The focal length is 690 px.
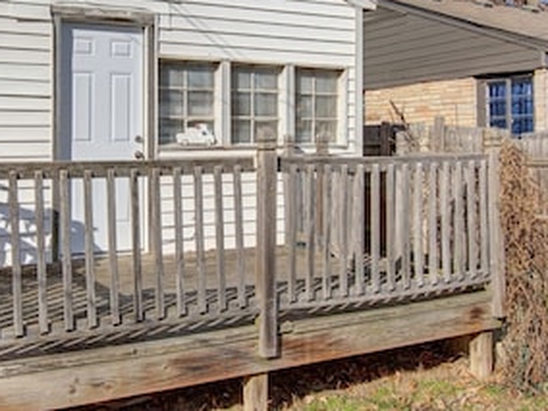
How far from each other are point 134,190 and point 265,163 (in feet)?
2.60

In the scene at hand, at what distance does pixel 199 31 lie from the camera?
20.4ft

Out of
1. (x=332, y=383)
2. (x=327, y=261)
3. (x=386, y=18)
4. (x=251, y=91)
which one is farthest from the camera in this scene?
(x=386, y=18)

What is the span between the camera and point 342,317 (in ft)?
14.5

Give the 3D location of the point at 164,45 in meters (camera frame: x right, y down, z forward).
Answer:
(-0.98, -1.44, 6.02)

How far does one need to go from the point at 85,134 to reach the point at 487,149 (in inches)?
123

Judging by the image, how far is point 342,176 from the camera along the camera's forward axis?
4348 mm

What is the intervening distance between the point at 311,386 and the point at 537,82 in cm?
912

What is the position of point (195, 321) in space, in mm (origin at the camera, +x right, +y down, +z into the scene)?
(-437, 629, 3799)

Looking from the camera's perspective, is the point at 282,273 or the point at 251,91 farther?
the point at 251,91

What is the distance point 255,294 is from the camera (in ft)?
13.5

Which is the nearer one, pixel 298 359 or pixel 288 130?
pixel 298 359

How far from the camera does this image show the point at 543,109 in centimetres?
1217

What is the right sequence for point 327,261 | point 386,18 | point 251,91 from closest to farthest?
point 327,261, point 251,91, point 386,18

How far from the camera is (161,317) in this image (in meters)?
3.66

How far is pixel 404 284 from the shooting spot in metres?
4.62

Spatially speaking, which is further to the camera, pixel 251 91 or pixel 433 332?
pixel 251 91

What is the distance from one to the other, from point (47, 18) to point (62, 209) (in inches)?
112

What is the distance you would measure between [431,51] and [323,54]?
7301 mm

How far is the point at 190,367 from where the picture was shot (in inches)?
151

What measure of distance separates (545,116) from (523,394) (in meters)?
8.23

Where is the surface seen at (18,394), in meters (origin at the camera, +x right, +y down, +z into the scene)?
(-1.25, 0.93, 3.29)

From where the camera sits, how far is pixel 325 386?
15.8ft
